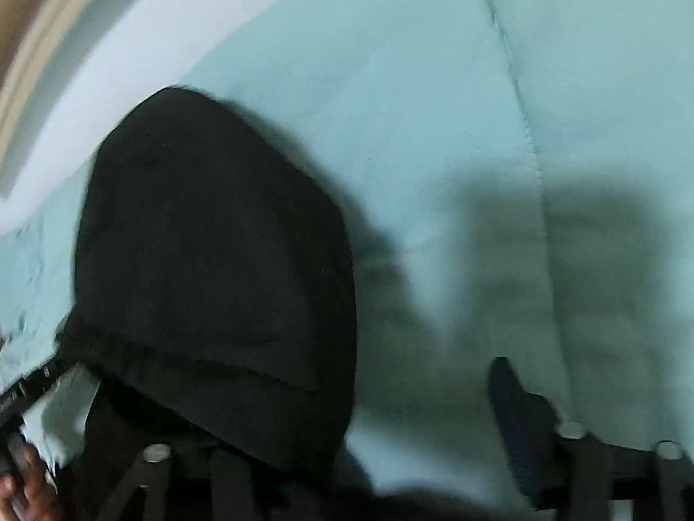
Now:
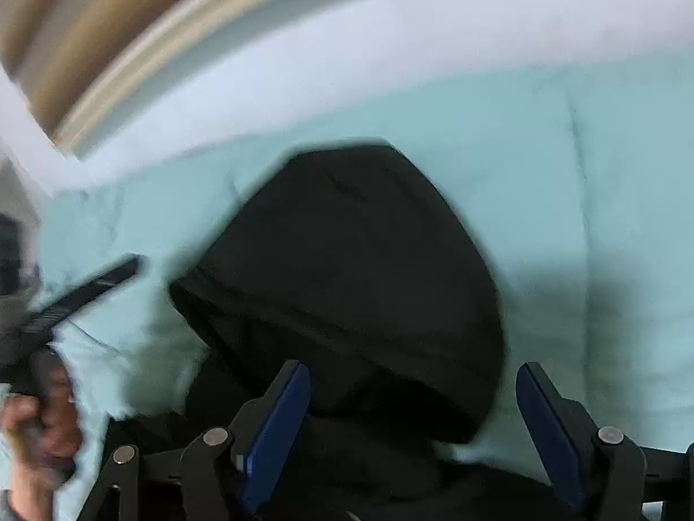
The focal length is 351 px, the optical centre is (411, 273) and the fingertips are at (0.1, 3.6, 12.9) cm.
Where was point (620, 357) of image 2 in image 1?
[619, 300]
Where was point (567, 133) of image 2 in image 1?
[478, 8]
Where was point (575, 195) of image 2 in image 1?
[505, 82]
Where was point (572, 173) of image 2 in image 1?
[497, 55]
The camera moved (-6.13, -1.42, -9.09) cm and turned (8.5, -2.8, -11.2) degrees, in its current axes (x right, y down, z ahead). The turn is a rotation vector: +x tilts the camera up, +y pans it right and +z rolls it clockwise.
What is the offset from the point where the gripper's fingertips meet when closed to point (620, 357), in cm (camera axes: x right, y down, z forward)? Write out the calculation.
Match in image 1: (619, 300)
Lens distortion: too large to triangulate
Estimated depth ≈ 20.3 cm
Right of the camera ≈ 14.2 cm
Down from the camera ≈ 5.7 cm
Offset = (right, down, depth) − fingertips = (14.2, 5.7, 20.3) − (0.1, 3.6, 12.9) = (14.1, 2.1, 7.4) cm
Would closing now pinch that exact spot? no
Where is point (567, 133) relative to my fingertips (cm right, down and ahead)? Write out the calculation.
Match in image 1: (478, 8)
Lens distortion: too large to triangulate
Estimated depth ≈ 25.8 cm
Right of the camera ≈ 13.1 cm
Down from the camera ≈ -11.8 cm
Offset = (right, down, depth) − fingertips = (13.1, -11.8, 25.8) − (0.1, 3.6, 12.9) = (13.0, -15.4, 12.9) cm
Would closing now pinch that exact spot? no
